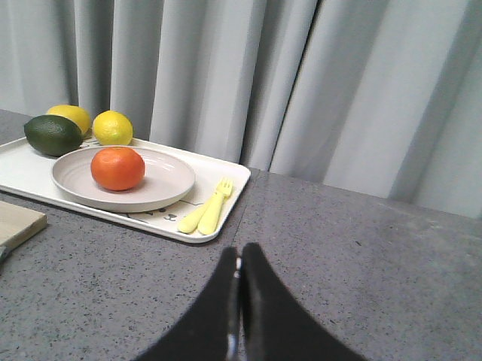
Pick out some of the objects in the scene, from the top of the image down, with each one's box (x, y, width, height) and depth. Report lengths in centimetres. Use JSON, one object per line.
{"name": "yellow lemon", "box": [47, 105, 44, 30], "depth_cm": 66.4}
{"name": "yellow lemon", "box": [93, 110, 40, 35], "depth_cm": 63.9}
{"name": "dark green avocado", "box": [24, 114, 59, 42], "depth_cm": 57.8}
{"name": "white tray", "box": [0, 138, 251, 106], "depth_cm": 54.6}
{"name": "white plate", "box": [51, 147, 145, 66], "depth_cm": 59.5}
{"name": "yellow fork", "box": [197, 177, 36, 58], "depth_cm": 46.8}
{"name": "wooden cutting board", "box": [0, 201, 47, 50], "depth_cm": 39.8}

